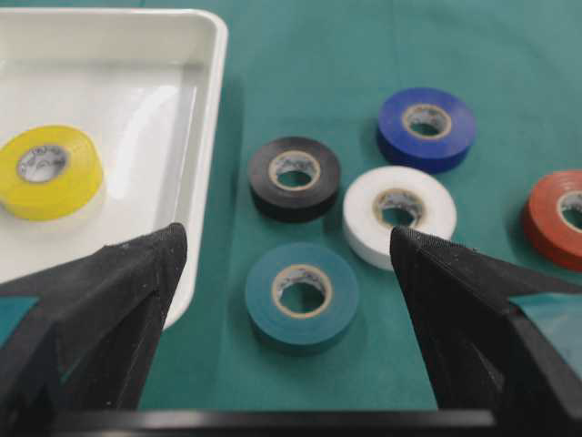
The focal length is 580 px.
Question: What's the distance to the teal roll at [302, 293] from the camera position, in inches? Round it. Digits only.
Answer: 15

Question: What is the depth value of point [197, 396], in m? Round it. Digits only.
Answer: 0.34

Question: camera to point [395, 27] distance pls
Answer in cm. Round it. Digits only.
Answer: 55

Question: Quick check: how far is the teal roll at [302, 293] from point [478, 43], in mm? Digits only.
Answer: 308

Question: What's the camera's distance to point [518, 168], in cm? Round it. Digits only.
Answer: 45

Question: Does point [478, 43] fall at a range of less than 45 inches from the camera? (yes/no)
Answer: Yes

